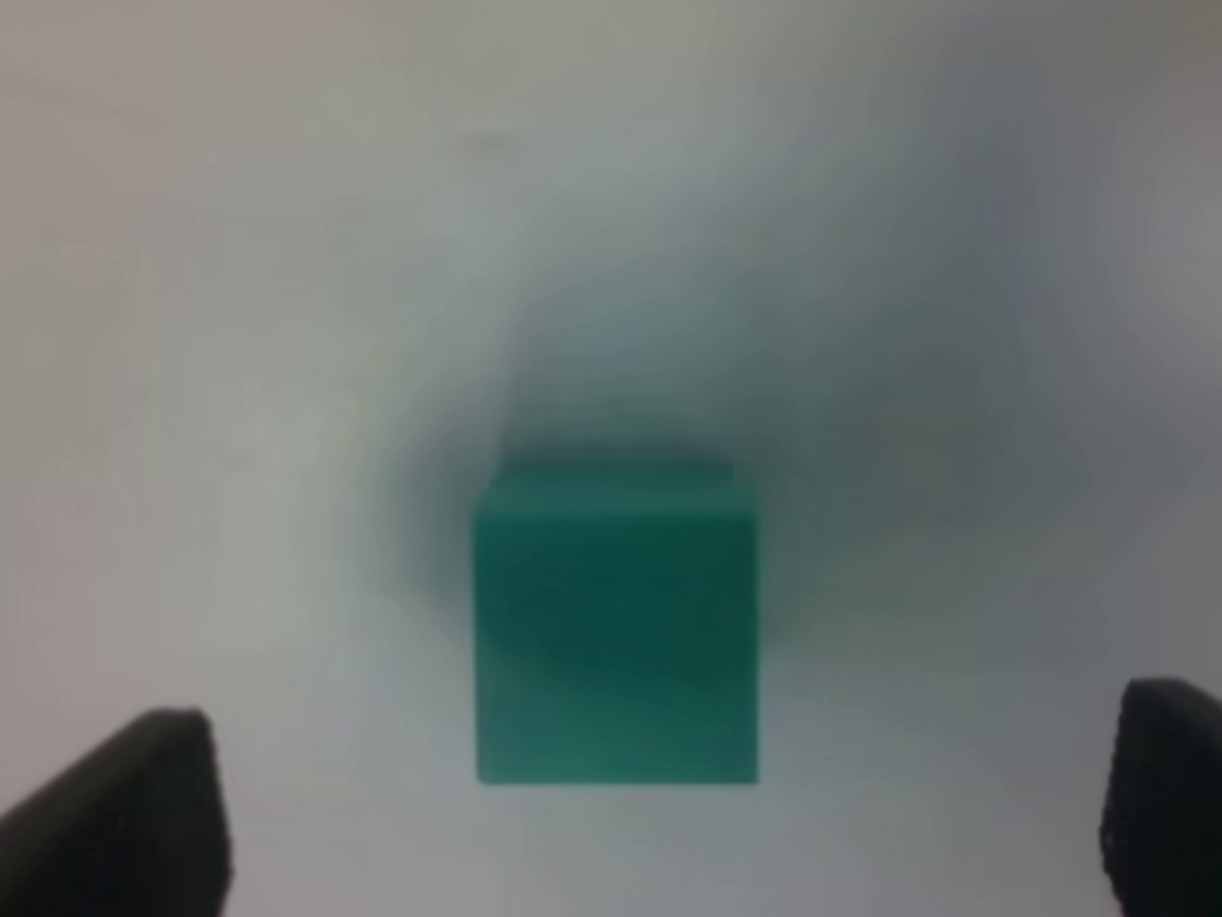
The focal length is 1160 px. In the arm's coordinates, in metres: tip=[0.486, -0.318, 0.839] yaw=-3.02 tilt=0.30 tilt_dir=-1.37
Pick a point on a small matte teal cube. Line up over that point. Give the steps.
Small matte teal cube: at (615, 633)
Going straight down, the gripper lands at: (631, 667)
Error right in the image ≈ -0.002 m
Error up in the image ≈ 0.004 m
Image right, in the arm's axes = (cos(yaw), sin(yaw)) = (cos(-3.02), sin(-3.02)) = (-0.993, -0.121)
Image up, in the arm's axes = (-sin(yaw), cos(yaw)) = (0.121, -0.993)
Move = error right * image right + error up * image up = -0.002 * (-0.993, -0.121) + 0.004 * (0.121, -0.993) = (0.002, -0.004) m
Target = tip + move = (0.486, -0.318) + (0.002, -0.004) = (0.488, -0.322) m
Length of the move = sqrt(0.002^2 + (-0.004)^2) = 0.004 m
Lined up to begin with (within 0.02 m)? 0.004 < 0.02, so yes
